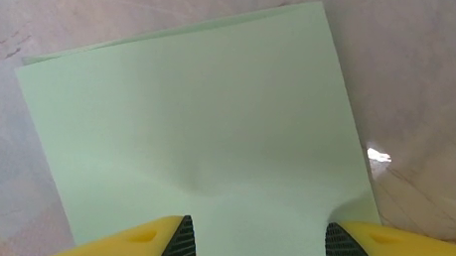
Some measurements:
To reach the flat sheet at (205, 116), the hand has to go left.
